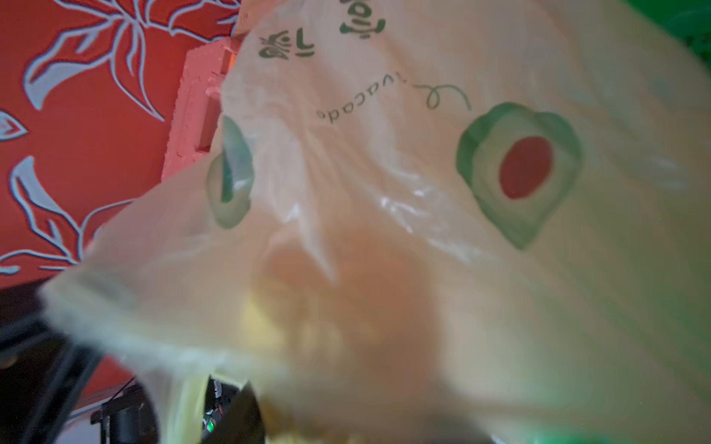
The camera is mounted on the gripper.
Question: Tell me if point <93, 363> is nearer to the camera than 50 mm. Answer yes or no.
Answer: No.

Question: Quick one: depth of point <176, 166>?
Answer: About 483 mm.

Question: What distance is point <402, 411> from the camera at?
Answer: It's 83 mm away.

Question: Which is farther from the spot the photo was taken from, point <127, 145> or point <429, 364>?
Answer: Probably point <127, 145>.

Question: From where this photo was taken, how far away is point <97, 66>?
Answer: I'd say 432 mm.

Question: Give the depth of point <113, 23> relative to the camera.
Answer: I'd estimate 429 mm.

